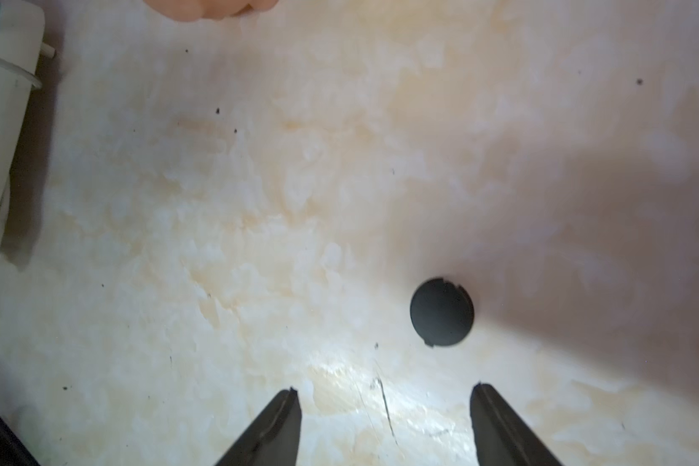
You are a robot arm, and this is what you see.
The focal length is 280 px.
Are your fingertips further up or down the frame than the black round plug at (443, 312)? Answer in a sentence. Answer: In the frame, the fingertips appear further down.
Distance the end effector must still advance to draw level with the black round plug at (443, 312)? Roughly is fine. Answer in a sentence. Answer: Looking down the gripper's axis, the fingertips are behind the black round plug at (443, 312) by 6 cm.
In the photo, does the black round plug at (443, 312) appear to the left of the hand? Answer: no
